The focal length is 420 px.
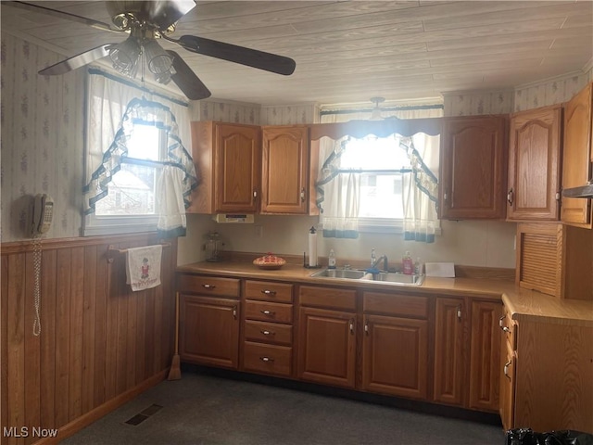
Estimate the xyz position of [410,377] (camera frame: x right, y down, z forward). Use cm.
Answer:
(81, 109, 295)

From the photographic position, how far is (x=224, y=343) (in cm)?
342

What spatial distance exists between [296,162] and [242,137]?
0.53 m

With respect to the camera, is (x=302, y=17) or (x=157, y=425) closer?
(x=302, y=17)

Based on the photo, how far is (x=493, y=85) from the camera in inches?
121

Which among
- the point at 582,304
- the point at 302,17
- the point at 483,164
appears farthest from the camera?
the point at 483,164

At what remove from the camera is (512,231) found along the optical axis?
3.23m

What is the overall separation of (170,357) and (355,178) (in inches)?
85.8

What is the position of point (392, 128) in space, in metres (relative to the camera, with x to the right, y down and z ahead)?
(0.75, -0.74, 3.28)

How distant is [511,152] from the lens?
2938 millimetres

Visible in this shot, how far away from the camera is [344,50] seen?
2463 mm

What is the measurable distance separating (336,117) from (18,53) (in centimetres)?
239

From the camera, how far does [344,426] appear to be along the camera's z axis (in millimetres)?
2777

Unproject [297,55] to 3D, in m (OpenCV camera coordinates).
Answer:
(0.01, -1.02, 2.55)

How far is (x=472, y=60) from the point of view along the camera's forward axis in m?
2.57

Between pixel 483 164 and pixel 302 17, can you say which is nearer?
pixel 302 17

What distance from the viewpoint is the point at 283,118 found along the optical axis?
12.6ft

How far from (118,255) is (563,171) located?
2.94 metres

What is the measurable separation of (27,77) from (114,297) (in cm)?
146

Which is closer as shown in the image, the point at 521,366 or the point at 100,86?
the point at 521,366

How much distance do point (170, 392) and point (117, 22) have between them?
2.66 m

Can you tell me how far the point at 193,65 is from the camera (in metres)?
2.78

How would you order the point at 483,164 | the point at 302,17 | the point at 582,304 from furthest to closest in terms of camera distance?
the point at 483,164, the point at 582,304, the point at 302,17
